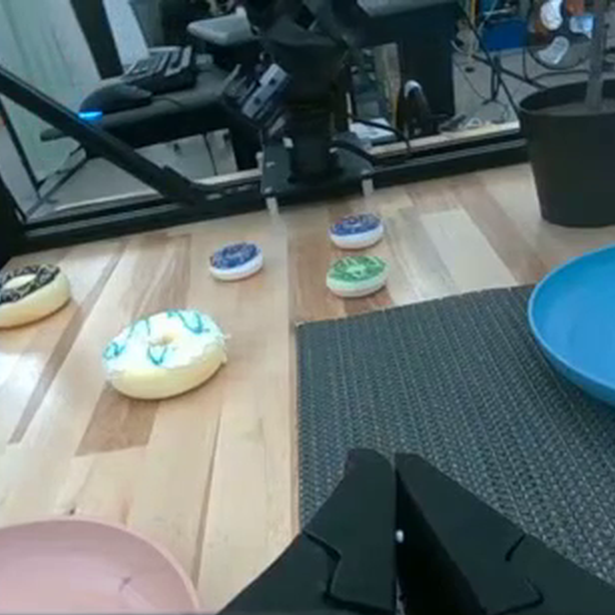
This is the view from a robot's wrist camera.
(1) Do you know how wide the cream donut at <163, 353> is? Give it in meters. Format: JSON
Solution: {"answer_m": 0.078}
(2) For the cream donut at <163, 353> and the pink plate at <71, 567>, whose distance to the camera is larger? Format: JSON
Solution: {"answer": "cream donut"}
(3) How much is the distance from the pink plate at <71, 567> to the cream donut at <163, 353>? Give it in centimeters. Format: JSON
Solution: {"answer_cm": 16.2}
